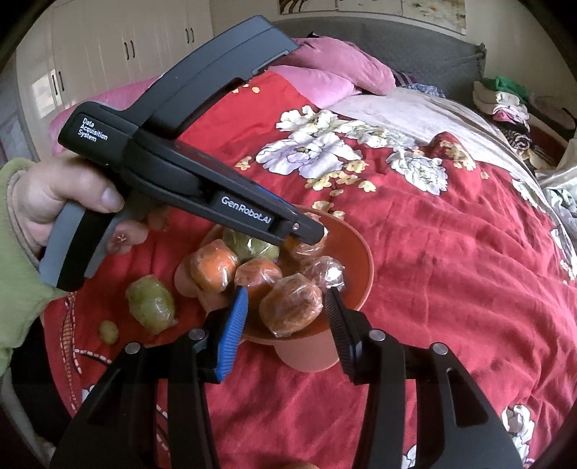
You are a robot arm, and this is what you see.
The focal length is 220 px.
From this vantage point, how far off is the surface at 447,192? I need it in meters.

The depth is 0.247 meters.

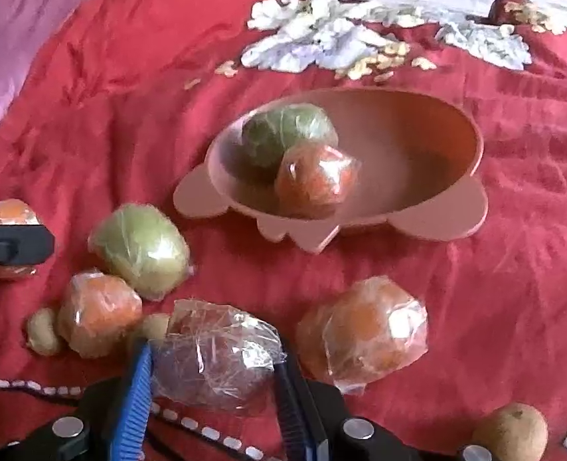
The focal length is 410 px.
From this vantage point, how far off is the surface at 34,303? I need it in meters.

The depth is 0.184 meters.

